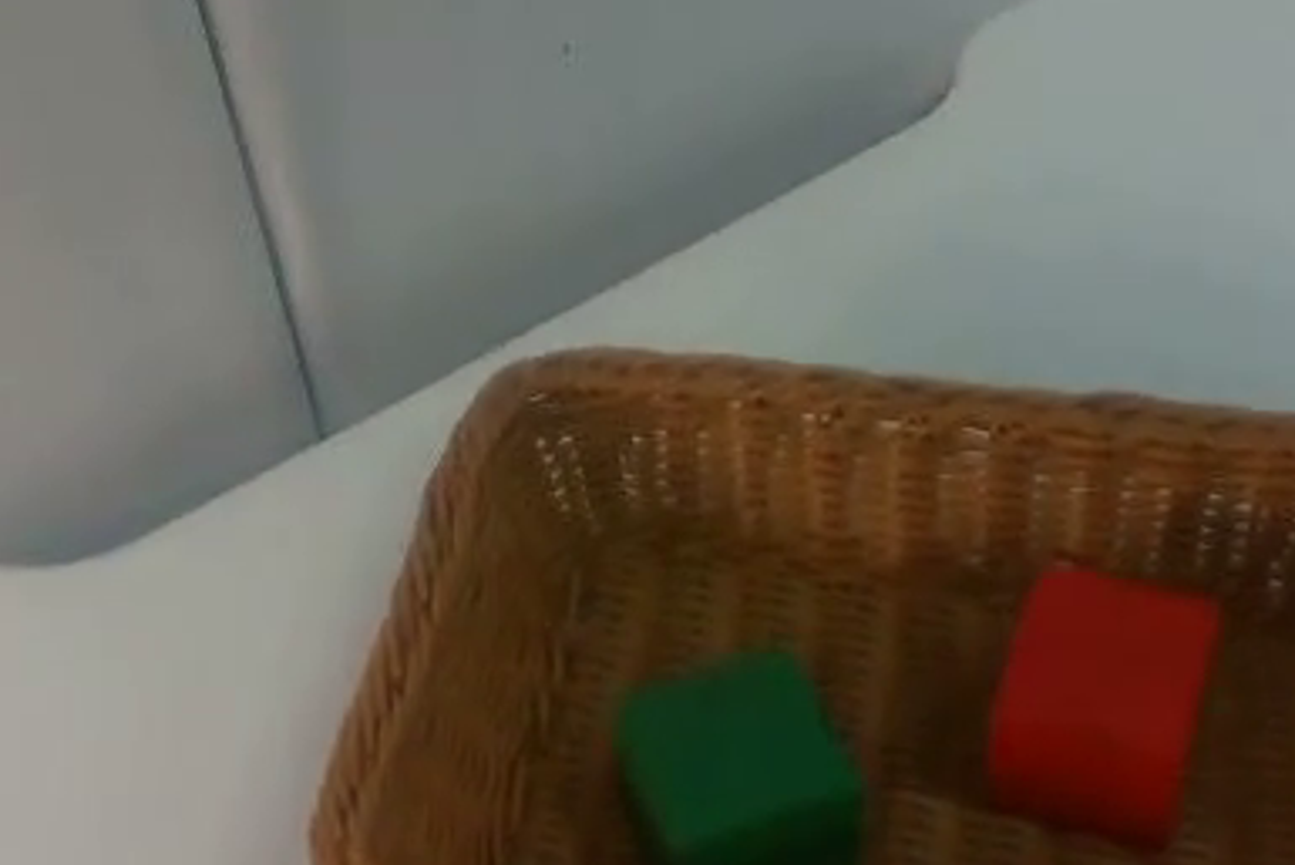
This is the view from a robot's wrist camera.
Input: In a horizontally flipped copy of this photo, which side would the red cube at (1104, 671) be on compared with the green cube at (741, 772), right or left?
Output: left
Input: If the camera image were flipped horizontally, on which side of the green cube at (741, 772) would the red cube at (1104, 671) appear, right or left?
Output: left
